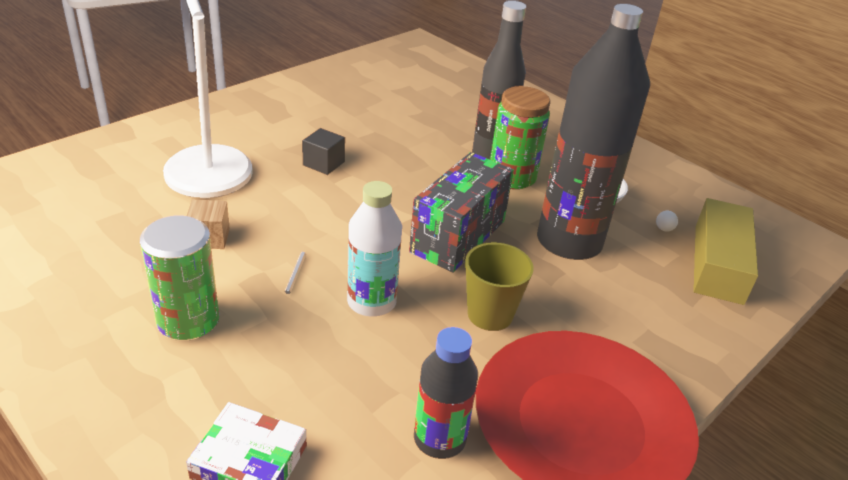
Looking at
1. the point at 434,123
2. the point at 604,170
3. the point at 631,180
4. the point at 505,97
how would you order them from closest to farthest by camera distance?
the point at 604,170 → the point at 505,97 → the point at 631,180 → the point at 434,123

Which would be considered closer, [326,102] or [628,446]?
[628,446]

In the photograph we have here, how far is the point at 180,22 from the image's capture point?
3.162m

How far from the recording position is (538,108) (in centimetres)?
99.4

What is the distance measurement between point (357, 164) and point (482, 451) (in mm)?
509

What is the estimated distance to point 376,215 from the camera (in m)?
0.777

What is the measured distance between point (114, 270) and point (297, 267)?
210 millimetres

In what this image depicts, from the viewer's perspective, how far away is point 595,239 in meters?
0.944

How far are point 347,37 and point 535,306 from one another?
2517 mm

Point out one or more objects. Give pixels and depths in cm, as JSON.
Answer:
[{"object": "bottle", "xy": [595, 140], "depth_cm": 85.2}]

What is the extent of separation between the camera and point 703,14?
2098 millimetres

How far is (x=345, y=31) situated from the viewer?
322.5 centimetres

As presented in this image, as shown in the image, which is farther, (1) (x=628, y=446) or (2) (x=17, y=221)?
(2) (x=17, y=221)

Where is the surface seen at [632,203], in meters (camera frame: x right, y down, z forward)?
(0.296, -0.052, 1.069)

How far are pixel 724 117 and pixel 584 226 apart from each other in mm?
1454

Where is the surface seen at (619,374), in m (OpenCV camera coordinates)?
(0.207, 0.142, 0.797)

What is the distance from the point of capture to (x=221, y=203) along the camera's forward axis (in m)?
0.921

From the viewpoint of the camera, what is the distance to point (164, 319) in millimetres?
777
